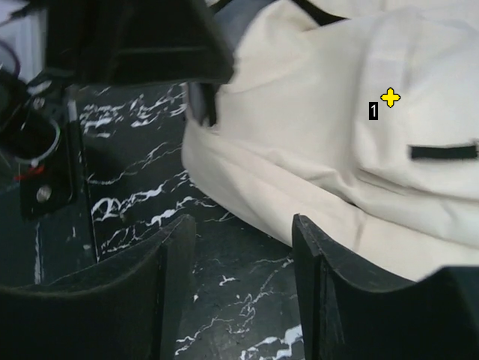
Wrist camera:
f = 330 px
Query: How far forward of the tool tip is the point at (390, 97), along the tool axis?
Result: Approximately 4.9 inches.
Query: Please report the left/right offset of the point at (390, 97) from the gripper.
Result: Right: 4.3 inches.
